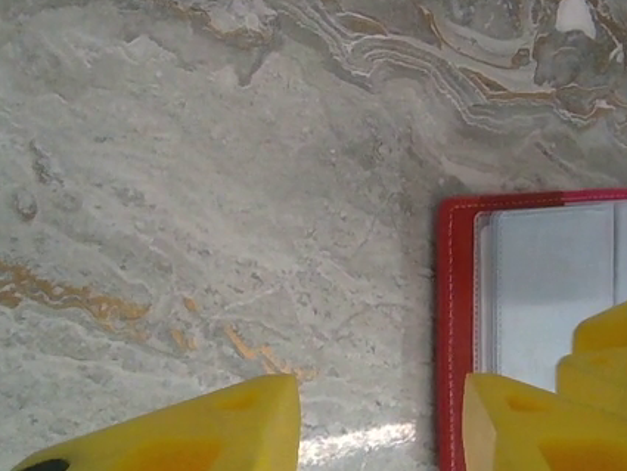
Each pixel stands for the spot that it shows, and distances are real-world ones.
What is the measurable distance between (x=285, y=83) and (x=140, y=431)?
0.12 m

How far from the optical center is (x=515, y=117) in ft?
0.66

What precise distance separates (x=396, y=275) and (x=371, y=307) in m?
0.01

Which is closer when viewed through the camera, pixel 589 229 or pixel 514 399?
pixel 514 399

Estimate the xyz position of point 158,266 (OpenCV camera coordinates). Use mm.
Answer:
(-41, 8, 159)

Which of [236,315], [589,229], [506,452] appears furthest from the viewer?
[589,229]

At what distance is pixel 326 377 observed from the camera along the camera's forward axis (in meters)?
0.18

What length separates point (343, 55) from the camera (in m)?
0.17

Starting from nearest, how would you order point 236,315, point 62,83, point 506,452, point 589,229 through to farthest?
point 506,452 → point 62,83 → point 236,315 → point 589,229

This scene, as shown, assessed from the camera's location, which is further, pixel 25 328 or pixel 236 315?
pixel 236 315

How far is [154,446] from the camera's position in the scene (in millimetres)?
74

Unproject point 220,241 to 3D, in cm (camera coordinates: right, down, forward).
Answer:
(-2.5, 0.1, 16.4)

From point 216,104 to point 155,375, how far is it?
0.07 metres

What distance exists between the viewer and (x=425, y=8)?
18.2cm

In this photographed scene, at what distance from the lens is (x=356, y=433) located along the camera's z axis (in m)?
0.19

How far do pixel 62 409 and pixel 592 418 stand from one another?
0.13 m

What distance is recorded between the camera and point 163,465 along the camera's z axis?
7.4cm

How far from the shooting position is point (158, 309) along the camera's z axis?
16.0 centimetres

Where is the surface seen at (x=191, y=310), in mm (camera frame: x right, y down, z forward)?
(-33, 20, 163)

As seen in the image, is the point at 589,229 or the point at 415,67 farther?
the point at 589,229

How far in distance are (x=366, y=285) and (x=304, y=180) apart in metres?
0.04

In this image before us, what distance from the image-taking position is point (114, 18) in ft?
0.48

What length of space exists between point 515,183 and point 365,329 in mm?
77
